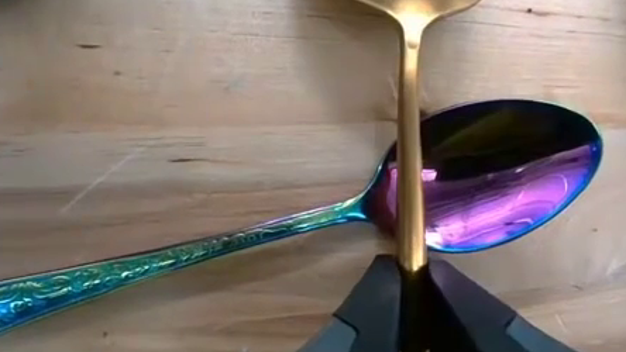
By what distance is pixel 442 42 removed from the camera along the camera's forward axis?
115 millimetres

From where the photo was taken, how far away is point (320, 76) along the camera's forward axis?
10.9 cm

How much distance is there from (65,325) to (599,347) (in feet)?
0.403

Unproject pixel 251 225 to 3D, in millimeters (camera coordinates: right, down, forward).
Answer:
(-13, 11, 101)

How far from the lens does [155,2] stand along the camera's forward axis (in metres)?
0.107

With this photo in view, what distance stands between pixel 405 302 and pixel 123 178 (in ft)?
0.207

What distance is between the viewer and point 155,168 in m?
0.101

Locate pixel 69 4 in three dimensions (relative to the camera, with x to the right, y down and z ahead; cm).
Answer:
(-5.0, -3.6, 10.4)

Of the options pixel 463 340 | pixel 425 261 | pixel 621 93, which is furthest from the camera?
pixel 621 93

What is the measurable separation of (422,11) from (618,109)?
0.064 metres

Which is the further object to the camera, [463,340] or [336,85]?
[336,85]

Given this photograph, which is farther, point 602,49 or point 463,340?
point 602,49

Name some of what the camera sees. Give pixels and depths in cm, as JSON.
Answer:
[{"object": "iridescent pink-purple spoon", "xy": [512, 189], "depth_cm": 9.3}]

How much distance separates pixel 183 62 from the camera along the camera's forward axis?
0.106m

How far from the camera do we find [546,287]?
108mm

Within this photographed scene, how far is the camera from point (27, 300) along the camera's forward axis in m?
0.093

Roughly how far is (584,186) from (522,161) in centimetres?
1.5

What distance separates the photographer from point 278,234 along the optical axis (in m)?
0.101
